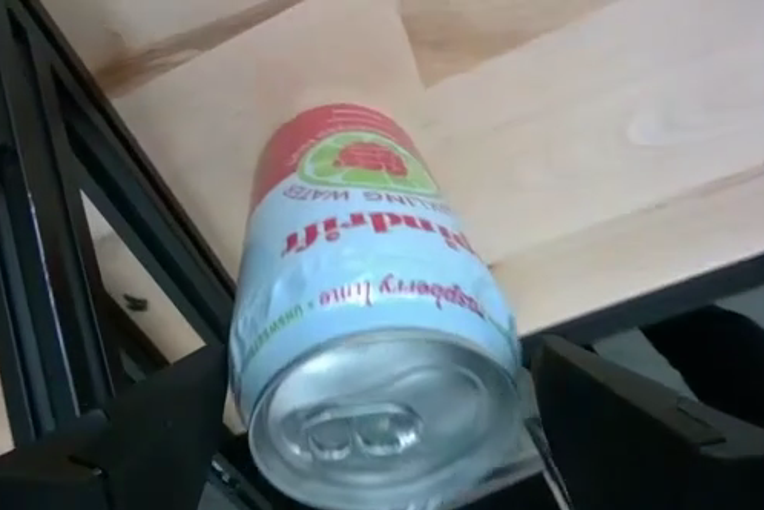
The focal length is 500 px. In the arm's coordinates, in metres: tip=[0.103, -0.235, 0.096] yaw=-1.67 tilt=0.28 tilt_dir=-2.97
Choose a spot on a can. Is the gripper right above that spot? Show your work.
Can: pixel (358, 332)
Where the gripper would land: (369, 367)
Gap right in the picture ≈ -0.005 m
Gap up in the picture ≈ 0.019 m
Picture right, in the arm's axes = (cos(yaw), sin(yaw)) = (cos(-1.67), sin(-1.67)) = (-0.099, -0.995)
Picture up, in the arm's axes = (-sin(yaw), cos(yaw)) = (0.995, -0.099)
Move = gap right · picture right + gap up · picture up = -0.005 · (-0.099, -0.995) + 0.019 · (0.995, -0.099) = (0.019, 0.003) m
Goal = tip + move = (0.103, -0.235) + (0.019, 0.003) = (0.122, -0.232) m
Length of the move = √(0.019² + 0.003²) = 0.019 m
Lined up (within 0.02 m)? 0.019 < 0.02, so yes
